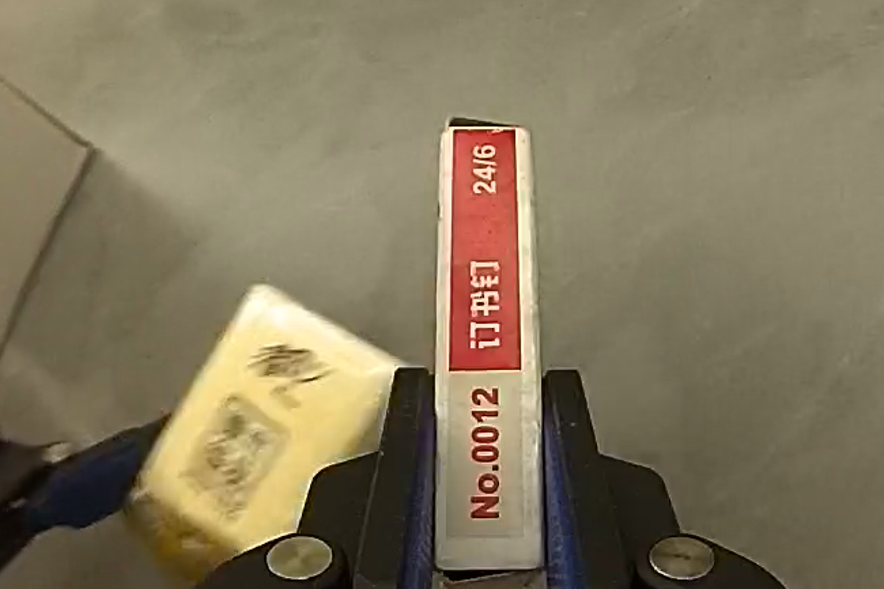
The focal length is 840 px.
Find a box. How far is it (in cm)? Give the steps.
Location: (483, 293)
Opposite edges: (437, 348), (539, 348)
Apparent size = 539 − 437 = 102 px
Real size ≈ 1.4 cm
Depth = focal length × real size / apparent size = 840 × 1.4 / 102 = 11.5 cm
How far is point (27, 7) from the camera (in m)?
0.430
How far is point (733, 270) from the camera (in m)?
0.176
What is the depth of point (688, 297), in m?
0.178
